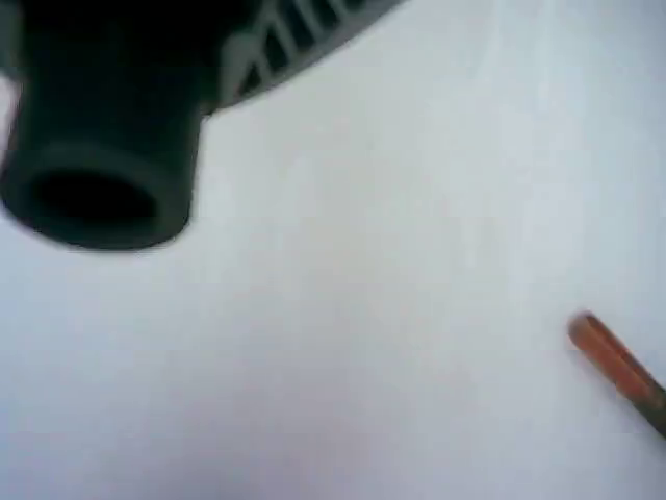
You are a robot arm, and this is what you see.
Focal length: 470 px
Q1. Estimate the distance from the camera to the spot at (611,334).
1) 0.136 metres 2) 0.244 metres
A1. 2

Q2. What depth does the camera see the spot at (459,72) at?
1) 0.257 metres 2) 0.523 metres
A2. 1

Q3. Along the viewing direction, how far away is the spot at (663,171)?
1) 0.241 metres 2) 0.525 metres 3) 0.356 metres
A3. 1

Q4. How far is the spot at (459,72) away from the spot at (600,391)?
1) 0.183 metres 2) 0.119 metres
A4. 1

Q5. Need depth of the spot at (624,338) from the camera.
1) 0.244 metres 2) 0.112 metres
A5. 1

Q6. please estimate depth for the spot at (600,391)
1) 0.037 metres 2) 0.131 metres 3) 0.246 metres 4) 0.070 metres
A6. 3

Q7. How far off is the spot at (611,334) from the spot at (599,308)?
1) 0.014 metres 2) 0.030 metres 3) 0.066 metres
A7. 1

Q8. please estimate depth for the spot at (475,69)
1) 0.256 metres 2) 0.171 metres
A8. 1

